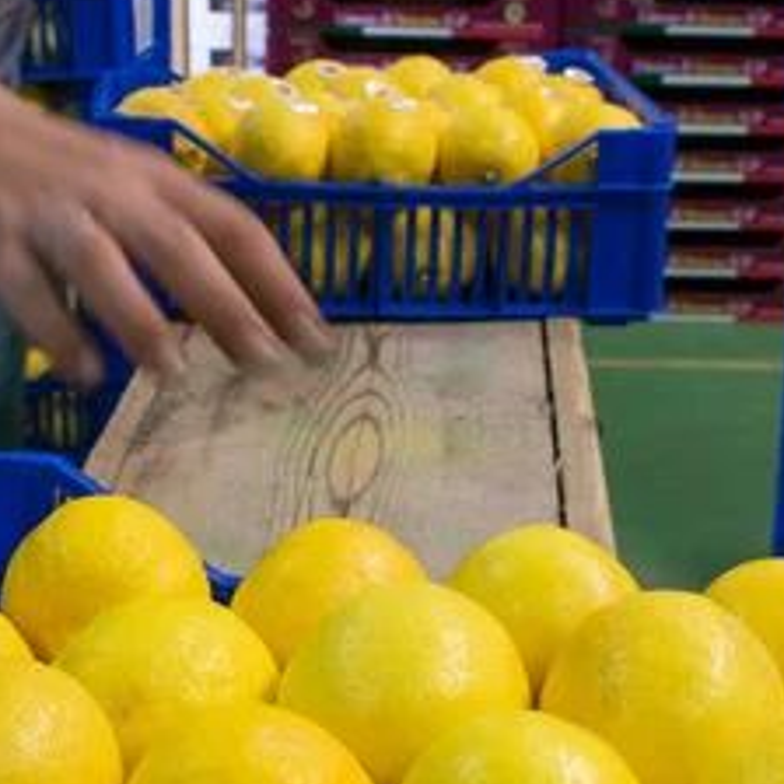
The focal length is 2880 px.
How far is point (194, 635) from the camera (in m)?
1.218
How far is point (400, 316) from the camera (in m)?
1.975
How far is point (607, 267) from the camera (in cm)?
194.8
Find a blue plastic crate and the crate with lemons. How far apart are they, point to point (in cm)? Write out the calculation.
Blue plastic crate: at (474, 225), depth ≈ 196.4 cm
Crate with lemons: at (439, 180), depth ≈ 200.1 cm
Gap in the image plane ≈ 4.0 cm
Depth gap = 200.1 - 196.4 = 3.7 cm
Distance = sqrt(gap in the image plane^2 + depth gap^2) = sqrt(4.0^2 + 3.7^2) = 5.4 cm
